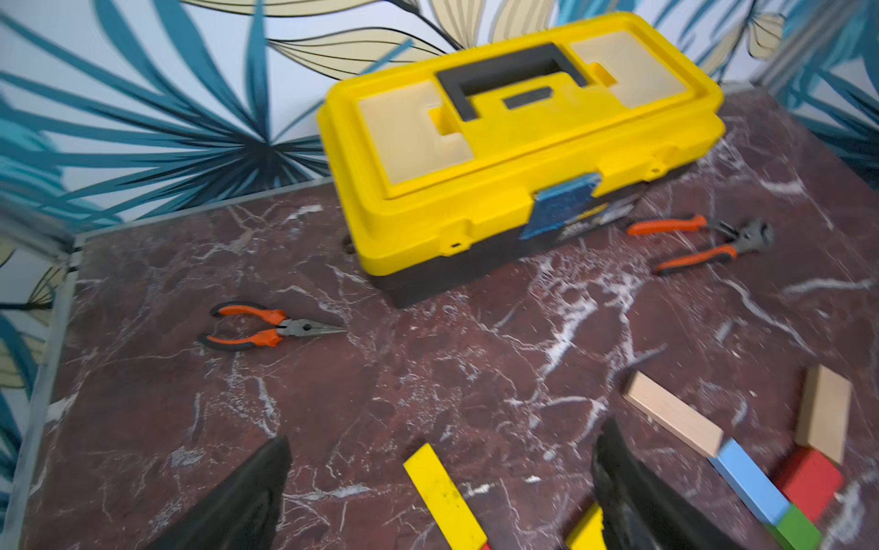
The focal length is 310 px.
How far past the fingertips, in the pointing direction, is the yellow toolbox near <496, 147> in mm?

195 mm

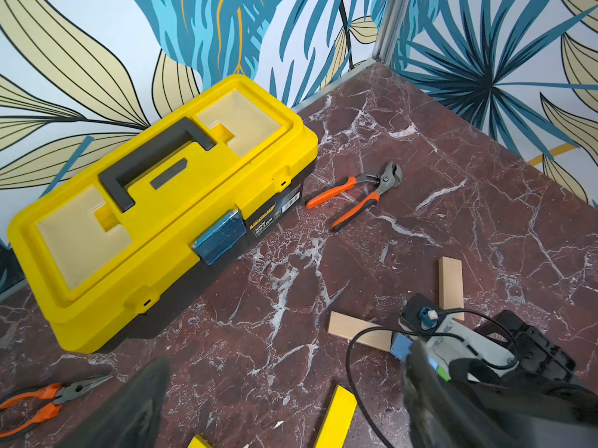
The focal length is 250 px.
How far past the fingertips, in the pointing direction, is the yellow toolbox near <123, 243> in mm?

159 mm

